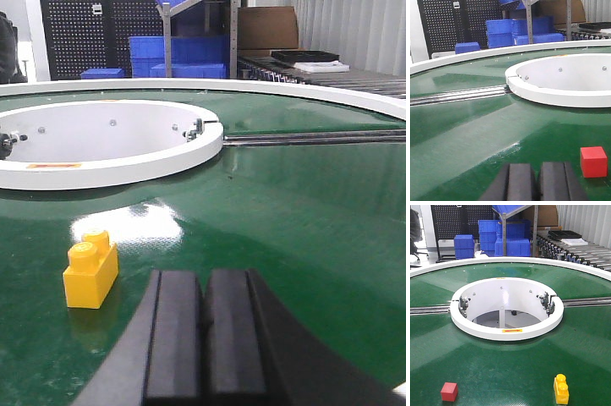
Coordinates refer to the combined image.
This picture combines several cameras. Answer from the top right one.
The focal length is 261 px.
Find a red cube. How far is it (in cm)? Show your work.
Position in the image: (593, 161)
Edges: (594, 146), (594, 178)
Size in the image = 178 - 146 = 32 px
Physical size ~ 4.9 cm
Depth = focal length * physical size / size in the image = 261 * 4.9 / 32 = 40.0 cm
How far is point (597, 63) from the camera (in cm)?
120.2
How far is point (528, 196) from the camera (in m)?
0.094
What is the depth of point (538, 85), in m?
1.189
